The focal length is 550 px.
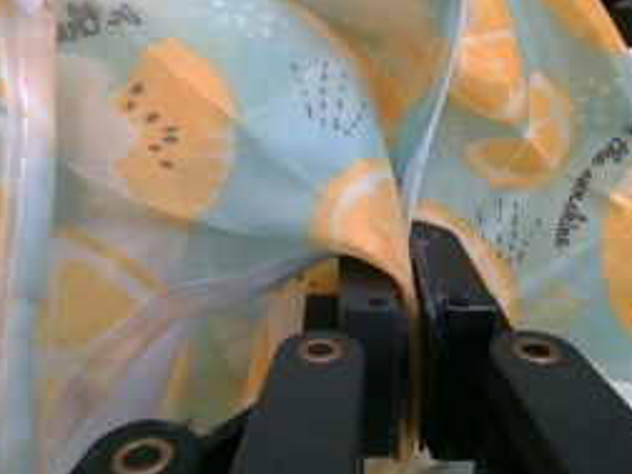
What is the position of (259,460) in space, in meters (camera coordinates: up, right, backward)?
(-0.023, -0.006, -0.056)

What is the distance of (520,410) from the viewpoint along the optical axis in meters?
0.064

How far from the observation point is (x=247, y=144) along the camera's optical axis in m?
0.103

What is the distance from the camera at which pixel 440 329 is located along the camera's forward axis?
3.24 inches

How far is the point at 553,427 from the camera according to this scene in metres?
0.059

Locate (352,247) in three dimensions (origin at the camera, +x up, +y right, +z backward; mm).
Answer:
(-2, 7, -96)

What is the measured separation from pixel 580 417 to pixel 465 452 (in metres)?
0.029

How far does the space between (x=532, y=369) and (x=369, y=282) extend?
0.031m

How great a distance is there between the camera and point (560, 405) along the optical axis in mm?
63

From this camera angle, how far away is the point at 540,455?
58 mm

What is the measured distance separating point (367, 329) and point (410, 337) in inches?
0.46

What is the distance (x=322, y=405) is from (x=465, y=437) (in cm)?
3.3

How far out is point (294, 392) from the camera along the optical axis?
66 millimetres

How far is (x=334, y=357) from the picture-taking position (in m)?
0.074

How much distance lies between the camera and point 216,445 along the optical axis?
2.64 inches

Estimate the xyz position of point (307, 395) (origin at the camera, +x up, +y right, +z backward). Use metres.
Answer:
(-0.019, -0.001, -0.066)

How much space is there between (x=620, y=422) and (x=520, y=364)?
0.015 metres
